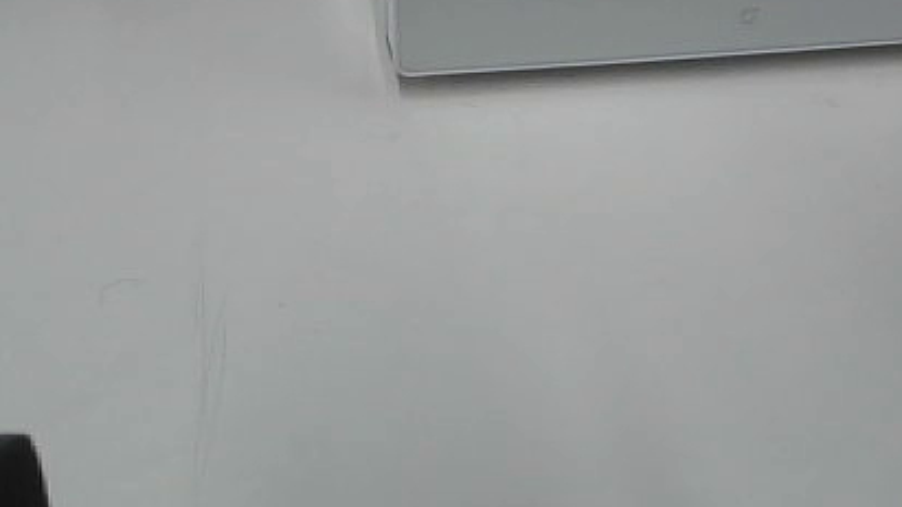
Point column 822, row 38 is 0.8 inches above the tabletop.
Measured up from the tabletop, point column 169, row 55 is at 0.0 inches.
